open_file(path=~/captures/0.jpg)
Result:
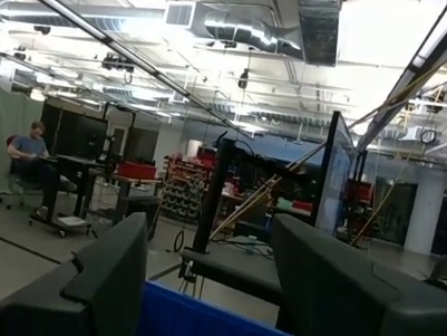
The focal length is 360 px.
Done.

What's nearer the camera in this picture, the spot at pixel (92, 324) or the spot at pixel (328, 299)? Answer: The spot at pixel (92, 324)
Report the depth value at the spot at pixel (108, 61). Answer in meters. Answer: About 5.34 m
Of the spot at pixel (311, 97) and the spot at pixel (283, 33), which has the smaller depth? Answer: The spot at pixel (283, 33)
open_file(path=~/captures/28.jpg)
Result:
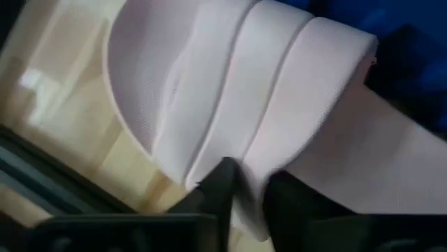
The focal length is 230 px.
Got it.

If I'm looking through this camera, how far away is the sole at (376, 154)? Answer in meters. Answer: About 0.10 m
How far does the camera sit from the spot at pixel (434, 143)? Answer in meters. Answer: About 0.10 m
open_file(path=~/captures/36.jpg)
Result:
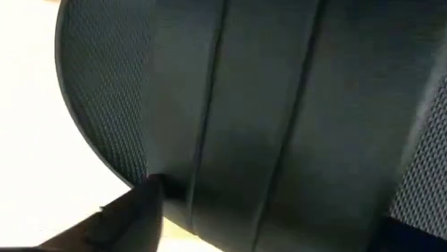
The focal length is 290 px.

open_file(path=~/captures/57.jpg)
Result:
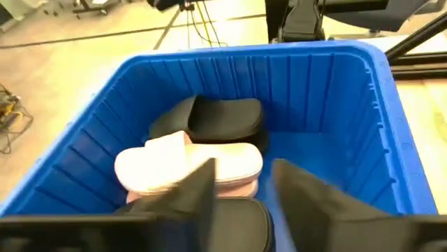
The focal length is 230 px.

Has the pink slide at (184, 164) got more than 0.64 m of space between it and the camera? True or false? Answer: False
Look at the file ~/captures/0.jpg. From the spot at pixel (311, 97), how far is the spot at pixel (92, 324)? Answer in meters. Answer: About 5.77 m
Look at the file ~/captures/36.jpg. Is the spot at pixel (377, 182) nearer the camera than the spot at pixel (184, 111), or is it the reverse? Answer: The spot at pixel (377, 182)
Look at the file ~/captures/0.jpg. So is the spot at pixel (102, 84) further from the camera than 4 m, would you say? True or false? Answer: True
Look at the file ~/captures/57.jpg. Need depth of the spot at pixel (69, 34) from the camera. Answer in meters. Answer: About 3.41 m
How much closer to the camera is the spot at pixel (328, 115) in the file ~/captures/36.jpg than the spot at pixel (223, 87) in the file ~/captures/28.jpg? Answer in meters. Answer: 0.02 m
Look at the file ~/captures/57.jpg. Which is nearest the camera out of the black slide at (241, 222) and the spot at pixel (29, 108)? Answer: The black slide at (241, 222)
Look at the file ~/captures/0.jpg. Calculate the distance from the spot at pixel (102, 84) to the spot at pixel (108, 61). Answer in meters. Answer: About 0.39 m
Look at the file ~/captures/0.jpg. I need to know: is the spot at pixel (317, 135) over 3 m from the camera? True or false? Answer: True
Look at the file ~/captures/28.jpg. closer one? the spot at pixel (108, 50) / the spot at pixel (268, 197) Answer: The spot at pixel (268, 197)
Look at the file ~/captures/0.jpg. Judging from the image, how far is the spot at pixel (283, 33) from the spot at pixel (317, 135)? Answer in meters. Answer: About 2.27 m
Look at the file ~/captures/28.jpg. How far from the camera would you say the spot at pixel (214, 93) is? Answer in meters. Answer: About 0.10 m
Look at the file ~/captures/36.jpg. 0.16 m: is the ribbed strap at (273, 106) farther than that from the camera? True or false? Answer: False
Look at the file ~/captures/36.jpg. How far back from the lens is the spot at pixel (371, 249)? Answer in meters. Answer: About 0.07 m
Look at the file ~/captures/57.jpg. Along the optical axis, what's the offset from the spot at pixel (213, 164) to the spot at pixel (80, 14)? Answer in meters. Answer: About 3.72 m
